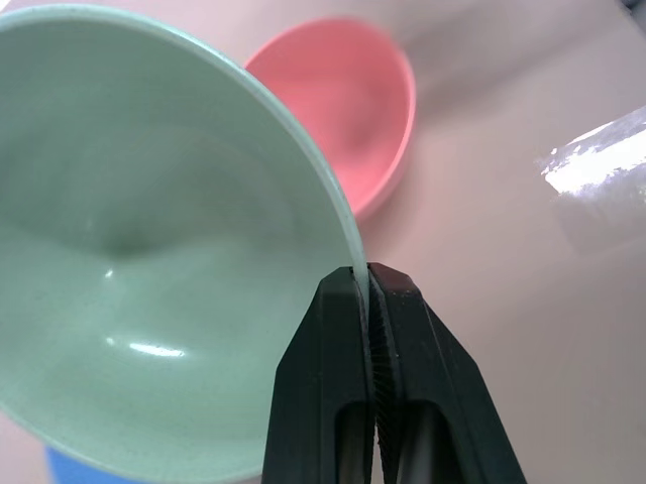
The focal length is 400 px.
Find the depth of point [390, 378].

64 millimeters

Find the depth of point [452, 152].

230 millimeters

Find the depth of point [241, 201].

128 millimeters

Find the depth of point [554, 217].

203 millimeters

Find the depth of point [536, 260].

203 millimeters

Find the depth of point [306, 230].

118 millimeters

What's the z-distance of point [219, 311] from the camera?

142 millimeters

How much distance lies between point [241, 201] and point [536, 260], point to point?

157 millimeters

